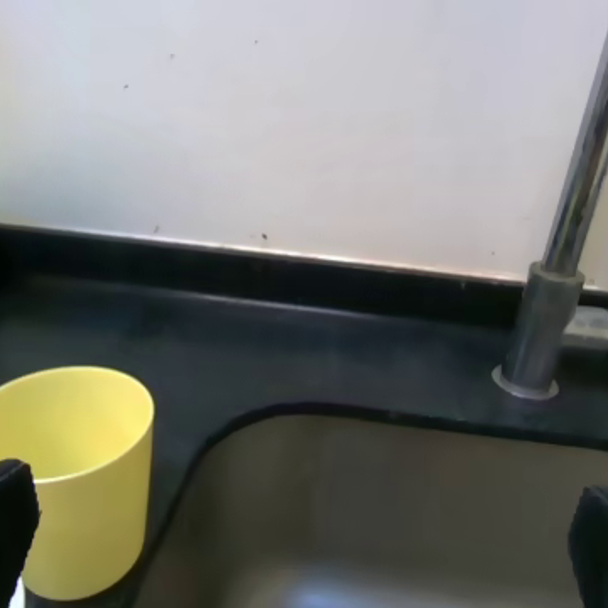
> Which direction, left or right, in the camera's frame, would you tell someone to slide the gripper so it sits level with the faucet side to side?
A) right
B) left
A) right
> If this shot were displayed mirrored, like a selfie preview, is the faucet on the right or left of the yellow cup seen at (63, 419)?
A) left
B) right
A) left
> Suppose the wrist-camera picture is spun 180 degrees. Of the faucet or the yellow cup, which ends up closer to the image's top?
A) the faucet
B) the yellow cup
B) the yellow cup
